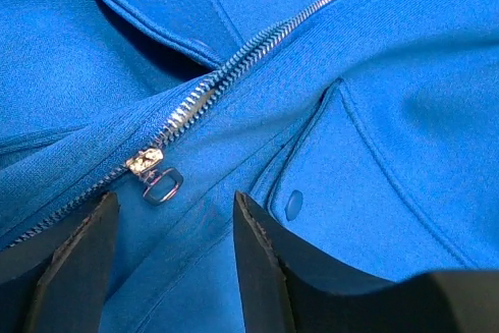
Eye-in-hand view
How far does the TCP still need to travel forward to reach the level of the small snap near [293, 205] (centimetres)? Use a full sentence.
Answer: The axial distance from the jaws to the small snap near [293, 205] is 1.4 centimetres.
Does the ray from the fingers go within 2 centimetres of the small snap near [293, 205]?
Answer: No.
